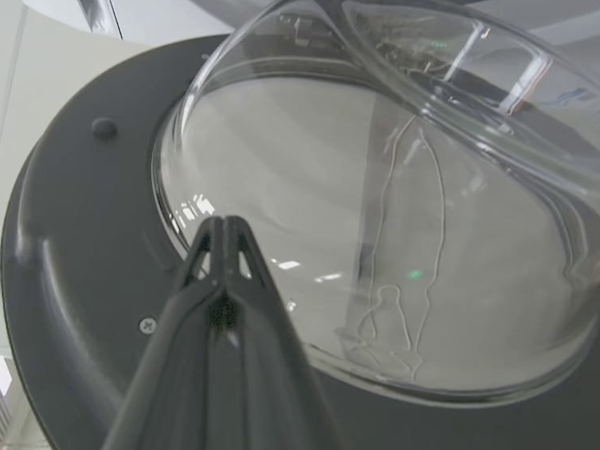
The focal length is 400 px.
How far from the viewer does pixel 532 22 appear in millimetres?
420

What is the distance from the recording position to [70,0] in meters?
0.388

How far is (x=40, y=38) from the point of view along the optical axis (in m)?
0.967

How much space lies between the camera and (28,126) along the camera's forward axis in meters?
0.957

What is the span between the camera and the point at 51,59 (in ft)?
3.187

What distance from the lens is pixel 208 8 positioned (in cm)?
40.7

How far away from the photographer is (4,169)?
935 mm

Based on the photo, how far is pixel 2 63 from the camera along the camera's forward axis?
94.5 cm
